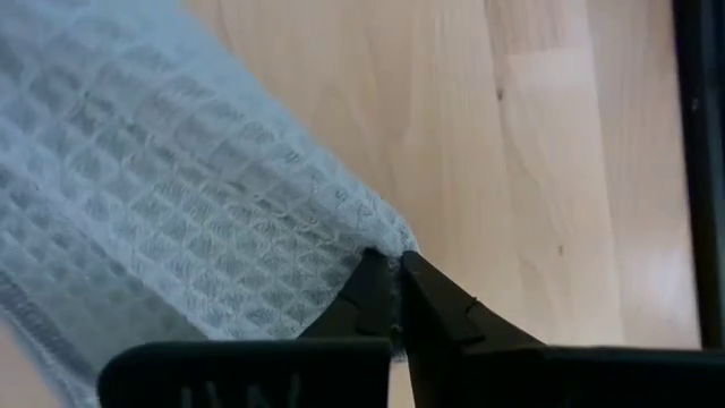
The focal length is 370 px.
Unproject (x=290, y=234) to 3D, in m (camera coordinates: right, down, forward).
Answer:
(-0.023, 0.008, 0.113)

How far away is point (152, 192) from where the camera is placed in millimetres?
109

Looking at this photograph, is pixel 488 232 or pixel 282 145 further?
pixel 488 232

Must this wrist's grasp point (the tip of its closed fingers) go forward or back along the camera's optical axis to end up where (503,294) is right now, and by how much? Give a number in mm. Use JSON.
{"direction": "forward", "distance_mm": 43}

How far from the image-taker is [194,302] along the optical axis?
111 mm

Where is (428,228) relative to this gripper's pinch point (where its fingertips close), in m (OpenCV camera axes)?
(0.014, -0.011, 0.031)

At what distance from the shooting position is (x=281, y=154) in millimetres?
111

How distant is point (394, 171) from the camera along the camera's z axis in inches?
5.32

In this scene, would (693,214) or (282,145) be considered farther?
(693,214)

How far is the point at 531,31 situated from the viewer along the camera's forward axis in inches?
5.73

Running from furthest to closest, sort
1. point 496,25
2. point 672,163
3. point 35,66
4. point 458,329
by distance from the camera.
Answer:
point 672,163 → point 496,25 → point 35,66 → point 458,329

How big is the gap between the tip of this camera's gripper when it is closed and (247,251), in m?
0.05

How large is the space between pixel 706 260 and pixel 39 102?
0.28 metres

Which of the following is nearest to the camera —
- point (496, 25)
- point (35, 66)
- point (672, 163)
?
point (35, 66)

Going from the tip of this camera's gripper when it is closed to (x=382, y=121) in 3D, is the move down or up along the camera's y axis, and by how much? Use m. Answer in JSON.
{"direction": "up", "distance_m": 0.050}

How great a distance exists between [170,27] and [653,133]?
201mm

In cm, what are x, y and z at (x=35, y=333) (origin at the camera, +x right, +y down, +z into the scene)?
(-9.8, 3.8, 10.8)

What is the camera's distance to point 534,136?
15.0cm

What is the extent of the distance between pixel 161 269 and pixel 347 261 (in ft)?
0.18

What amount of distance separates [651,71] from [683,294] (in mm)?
110

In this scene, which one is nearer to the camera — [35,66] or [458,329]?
[458,329]

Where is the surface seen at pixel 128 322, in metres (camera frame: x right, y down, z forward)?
(-0.073, 0.035, 0.111)

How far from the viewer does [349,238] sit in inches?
4.41

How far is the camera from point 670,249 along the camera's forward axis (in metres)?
0.18

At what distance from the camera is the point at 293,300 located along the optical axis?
0.11 m

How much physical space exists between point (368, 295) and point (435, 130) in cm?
8.3

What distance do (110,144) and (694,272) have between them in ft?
0.84
